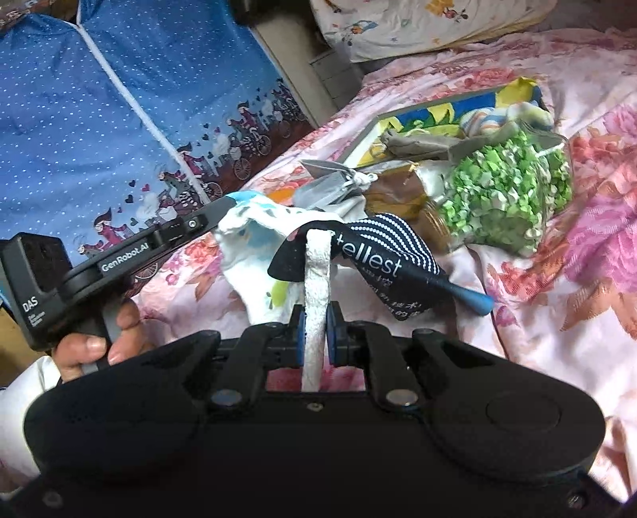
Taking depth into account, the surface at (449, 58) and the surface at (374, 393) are one thousand one hundred seventy-one millimetres apart.
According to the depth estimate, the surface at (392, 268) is one hundred thirty-eight millimetres from the camera.
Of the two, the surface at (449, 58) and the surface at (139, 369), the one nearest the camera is the surface at (139, 369).
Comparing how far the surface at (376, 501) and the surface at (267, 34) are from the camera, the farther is the surface at (267, 34).
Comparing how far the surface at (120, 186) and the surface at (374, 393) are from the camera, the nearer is the surface at (374, 393).
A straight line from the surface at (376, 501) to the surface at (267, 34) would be one thousand nine hundred sixteen millimetres long.
